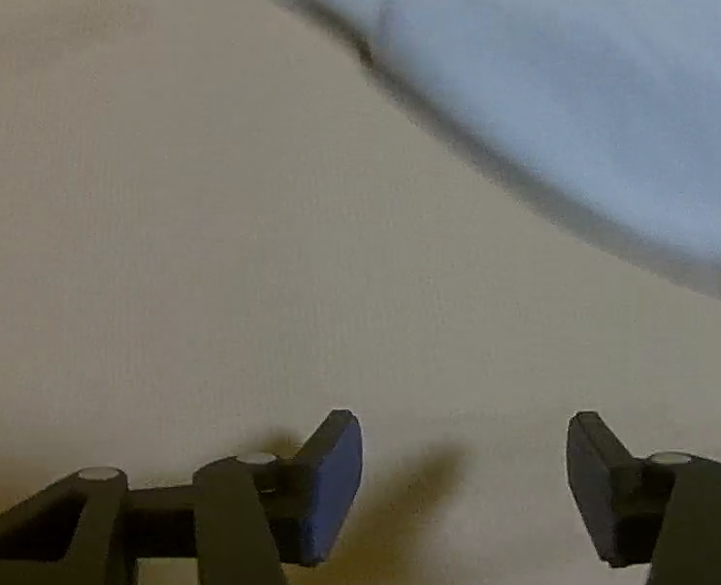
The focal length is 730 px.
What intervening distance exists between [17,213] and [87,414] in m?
0.071

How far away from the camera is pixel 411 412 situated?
0.227m

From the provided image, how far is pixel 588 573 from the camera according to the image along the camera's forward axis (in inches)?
8.65

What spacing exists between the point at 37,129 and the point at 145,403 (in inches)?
4.04

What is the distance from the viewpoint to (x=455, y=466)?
224mm

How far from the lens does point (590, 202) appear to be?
0.803 ft

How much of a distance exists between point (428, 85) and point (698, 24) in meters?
0.133

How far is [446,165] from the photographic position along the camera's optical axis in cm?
24.9

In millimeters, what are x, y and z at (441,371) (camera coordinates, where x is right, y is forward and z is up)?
(26, 231, -25)

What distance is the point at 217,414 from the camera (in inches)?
8.61

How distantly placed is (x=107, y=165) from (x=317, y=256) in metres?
0.079

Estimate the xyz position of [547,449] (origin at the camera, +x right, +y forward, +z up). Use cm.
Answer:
(6.1, 22.9, -5.2)

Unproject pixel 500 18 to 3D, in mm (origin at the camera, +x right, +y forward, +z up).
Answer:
(51, 259, 105)

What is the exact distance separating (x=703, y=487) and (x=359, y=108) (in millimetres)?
191

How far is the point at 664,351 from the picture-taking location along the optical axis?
242mm

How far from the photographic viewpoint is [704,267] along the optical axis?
0.818 ft

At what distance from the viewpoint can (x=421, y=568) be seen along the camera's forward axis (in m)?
0.216

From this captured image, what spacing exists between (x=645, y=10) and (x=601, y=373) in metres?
0.158

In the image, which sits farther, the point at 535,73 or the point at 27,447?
the point at 535,73
